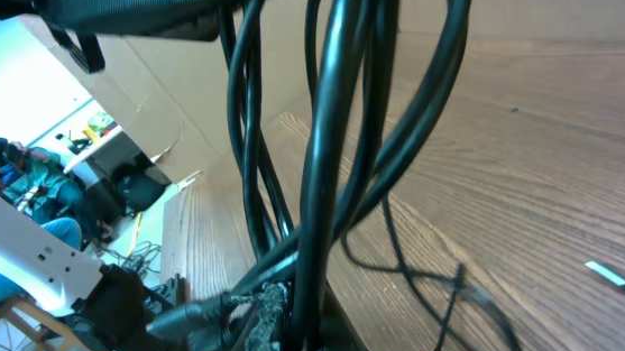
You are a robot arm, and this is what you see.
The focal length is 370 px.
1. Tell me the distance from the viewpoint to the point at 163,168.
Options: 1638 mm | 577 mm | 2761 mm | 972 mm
972 mm
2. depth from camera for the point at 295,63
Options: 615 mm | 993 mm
993 mm
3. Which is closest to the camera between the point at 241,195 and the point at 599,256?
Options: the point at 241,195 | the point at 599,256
the point at 599,256
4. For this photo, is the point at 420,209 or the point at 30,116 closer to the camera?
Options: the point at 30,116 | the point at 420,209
the point at 420,209
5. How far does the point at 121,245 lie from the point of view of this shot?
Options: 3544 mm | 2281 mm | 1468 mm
3544 mm
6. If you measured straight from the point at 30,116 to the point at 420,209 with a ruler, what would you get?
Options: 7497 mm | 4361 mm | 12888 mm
4361 mm
